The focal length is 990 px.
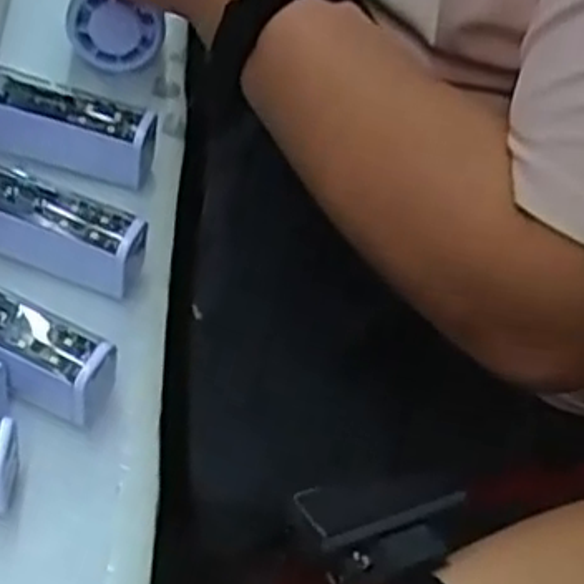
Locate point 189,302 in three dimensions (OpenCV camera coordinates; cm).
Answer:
(-6.5, 0.7, 63.3)

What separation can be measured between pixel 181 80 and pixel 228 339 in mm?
166

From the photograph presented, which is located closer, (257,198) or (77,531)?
(77,531)

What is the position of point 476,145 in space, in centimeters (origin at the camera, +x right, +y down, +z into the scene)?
(7.9, -6.3, 44.9)

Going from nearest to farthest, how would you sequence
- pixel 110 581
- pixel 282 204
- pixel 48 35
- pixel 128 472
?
pixel 110 581 → pixel 128 472 → pixel 48 35 → pixel 282 204

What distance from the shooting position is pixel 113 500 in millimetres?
408

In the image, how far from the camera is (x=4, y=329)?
42.3 centimetres

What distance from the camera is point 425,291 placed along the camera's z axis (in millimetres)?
458

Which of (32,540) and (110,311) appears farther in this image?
(110,311)

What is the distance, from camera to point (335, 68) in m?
0.454

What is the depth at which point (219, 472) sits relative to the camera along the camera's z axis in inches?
23.68

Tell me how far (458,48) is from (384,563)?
0.893ft

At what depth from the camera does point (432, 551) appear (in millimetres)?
372

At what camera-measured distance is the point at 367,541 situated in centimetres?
36.7

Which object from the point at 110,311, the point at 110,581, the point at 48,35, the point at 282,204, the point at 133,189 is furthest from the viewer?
the point at 282,204

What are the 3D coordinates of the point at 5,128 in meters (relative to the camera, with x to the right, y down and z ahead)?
(-0.156, -0.089, 0.540)

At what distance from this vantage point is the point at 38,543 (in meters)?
0.387

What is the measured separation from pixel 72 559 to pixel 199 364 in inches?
9.31

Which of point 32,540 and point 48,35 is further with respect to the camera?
point 48,35

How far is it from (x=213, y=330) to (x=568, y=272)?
0.889 feet

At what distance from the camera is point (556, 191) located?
0.403 m

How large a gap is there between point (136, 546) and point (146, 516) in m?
0.015

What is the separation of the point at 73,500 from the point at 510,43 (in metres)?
0.294
